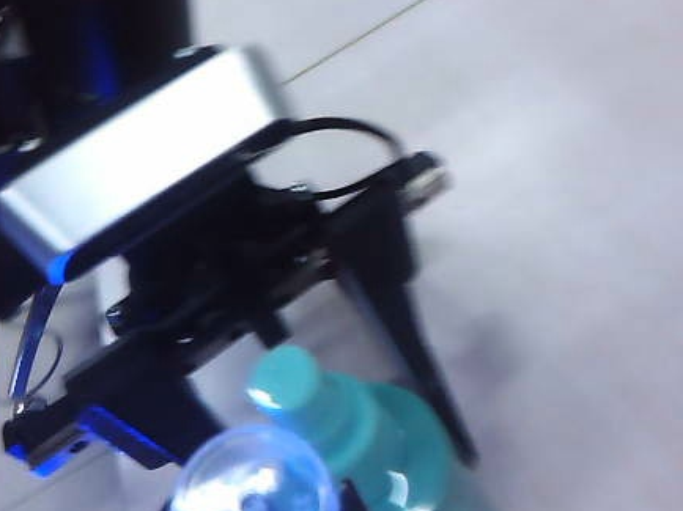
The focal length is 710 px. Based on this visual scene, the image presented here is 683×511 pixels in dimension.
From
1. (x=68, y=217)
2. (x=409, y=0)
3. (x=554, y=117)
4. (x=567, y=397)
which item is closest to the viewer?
(x=68, y=217)

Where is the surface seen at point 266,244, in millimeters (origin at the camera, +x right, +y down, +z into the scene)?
(-25, -4, 238)

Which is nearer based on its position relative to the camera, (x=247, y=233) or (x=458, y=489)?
(x=458, y=489)

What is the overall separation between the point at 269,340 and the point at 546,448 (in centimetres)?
10.0

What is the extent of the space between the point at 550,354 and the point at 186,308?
0.432ft

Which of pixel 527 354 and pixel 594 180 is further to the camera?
pixel 594 180

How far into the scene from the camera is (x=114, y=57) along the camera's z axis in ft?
0.770

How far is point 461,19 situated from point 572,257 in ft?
0.594

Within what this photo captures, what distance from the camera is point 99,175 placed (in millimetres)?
163

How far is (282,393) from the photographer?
0.536ft

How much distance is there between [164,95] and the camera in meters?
0.167

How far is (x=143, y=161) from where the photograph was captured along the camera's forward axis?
16.4 cm

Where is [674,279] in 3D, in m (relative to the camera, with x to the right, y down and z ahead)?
(0.121, 0.008, 0.262)

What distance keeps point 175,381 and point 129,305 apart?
0.102 ft

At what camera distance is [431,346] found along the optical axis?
11.30 inches

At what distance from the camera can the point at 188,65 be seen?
0.562 feet

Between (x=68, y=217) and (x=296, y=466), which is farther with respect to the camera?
(x=68, y=217)

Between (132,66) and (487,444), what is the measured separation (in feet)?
0.586

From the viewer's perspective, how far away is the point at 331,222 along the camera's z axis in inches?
8.85

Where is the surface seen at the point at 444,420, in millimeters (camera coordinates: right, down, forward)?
(31, 50, 219)

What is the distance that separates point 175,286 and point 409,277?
0.077 metres

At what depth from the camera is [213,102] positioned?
0.168 m

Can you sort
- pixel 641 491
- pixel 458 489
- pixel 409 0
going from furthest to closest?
pixel 409 0, pixel 641 491, pixel 458 489
